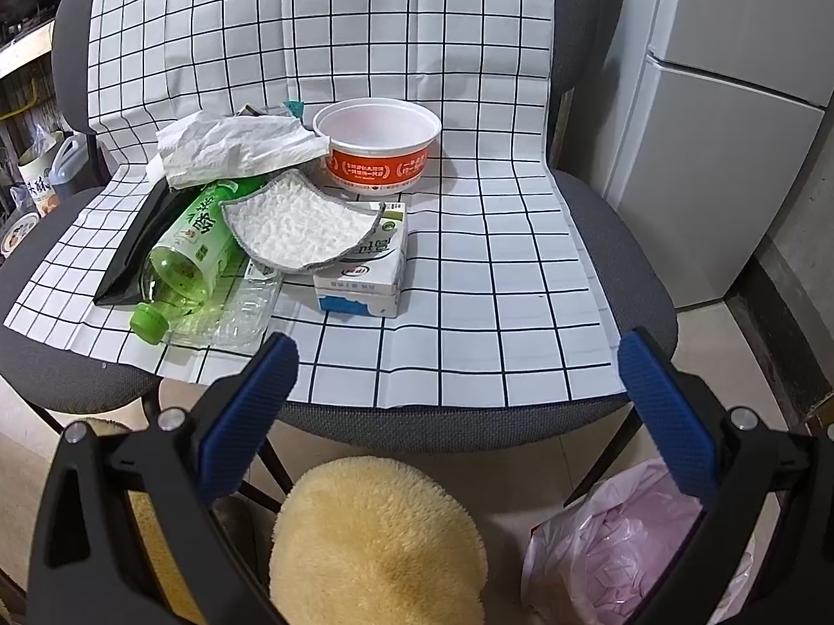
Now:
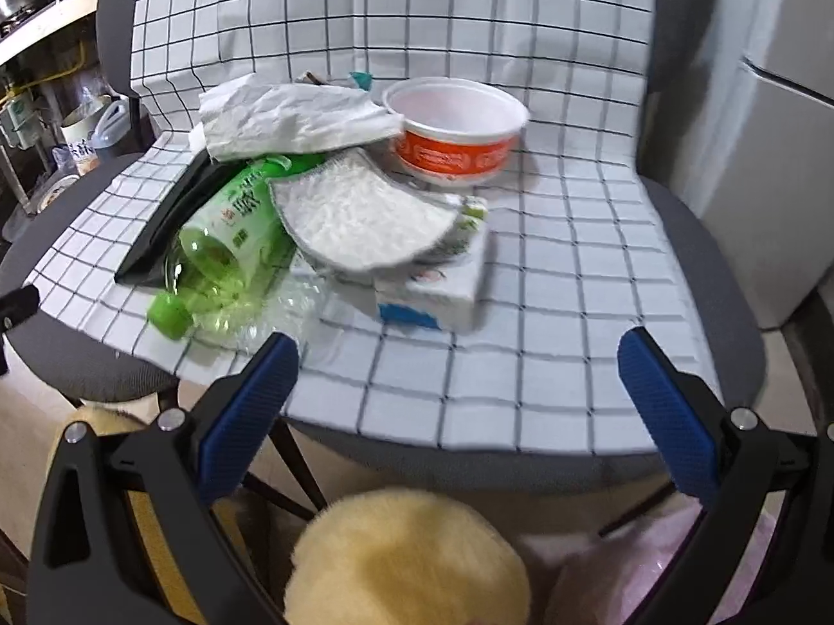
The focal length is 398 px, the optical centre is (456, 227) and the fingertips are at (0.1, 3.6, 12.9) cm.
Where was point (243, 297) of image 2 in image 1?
[208, 303]
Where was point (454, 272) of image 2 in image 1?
[377, 266]
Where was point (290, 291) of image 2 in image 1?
[246, 295]
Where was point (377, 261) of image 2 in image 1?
[313, 262]
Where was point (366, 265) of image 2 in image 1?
[305, 266]
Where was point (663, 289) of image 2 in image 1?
[569, 268]
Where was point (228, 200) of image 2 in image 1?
[189, 222]
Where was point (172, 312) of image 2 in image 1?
[151, 320]
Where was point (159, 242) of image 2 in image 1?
[132, 264]
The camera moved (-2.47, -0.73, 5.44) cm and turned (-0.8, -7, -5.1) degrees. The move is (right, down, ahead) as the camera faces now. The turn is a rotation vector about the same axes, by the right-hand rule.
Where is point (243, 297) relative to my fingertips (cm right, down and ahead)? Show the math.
Same point in image 1: (208, 303)
Lens distortion: too large to triangulate
Estimated depth: about 25.9 cm
Right of the camera: about -15.6 cm
Down from the camera: about 5.1 cm
Offset = (right, down, depth) - fingertips = (-15.6, 5.1, 25.9) - (0.1, 3.6, 12.9) = (-15.7, 1.5, 13.0) cm
Would closing now pinch that exact spot? no
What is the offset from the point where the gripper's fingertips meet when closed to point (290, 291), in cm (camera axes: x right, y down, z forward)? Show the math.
Same point in image 1: (246, 295)
Lens distortion: too large to triangulate
Estimated depth: about 27.3 cm
Right of the camera: about -12.2 cm
Down from the camera: about 4.7 cm
Offset = (right, down, depth) - fingertips = (-12.2, 4.7, 27.3) - (0.1, 3.6, 12.9) = (-12.3, 1.1, 14.4) cm
Would closing now pinch that exact spot? no
